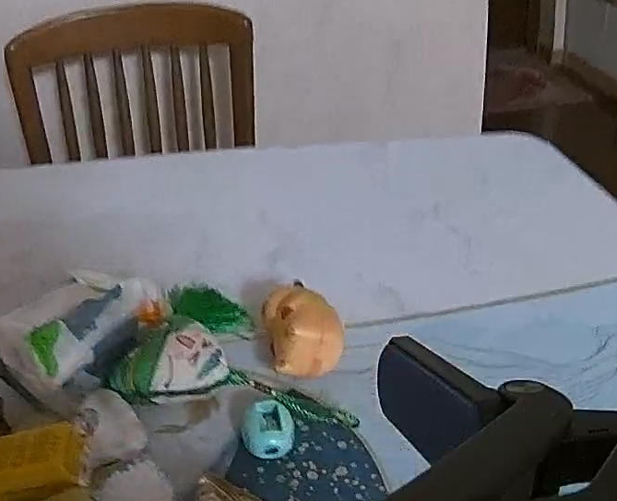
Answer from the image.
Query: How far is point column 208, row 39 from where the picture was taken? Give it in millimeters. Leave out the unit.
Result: 1154
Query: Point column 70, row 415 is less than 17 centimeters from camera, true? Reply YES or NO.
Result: NO
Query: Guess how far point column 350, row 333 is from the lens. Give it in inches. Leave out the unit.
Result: 19.0
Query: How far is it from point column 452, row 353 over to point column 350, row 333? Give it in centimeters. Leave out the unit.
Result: 7.3
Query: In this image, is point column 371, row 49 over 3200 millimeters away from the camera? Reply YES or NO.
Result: NO
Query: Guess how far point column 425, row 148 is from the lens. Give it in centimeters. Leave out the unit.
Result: 71.5
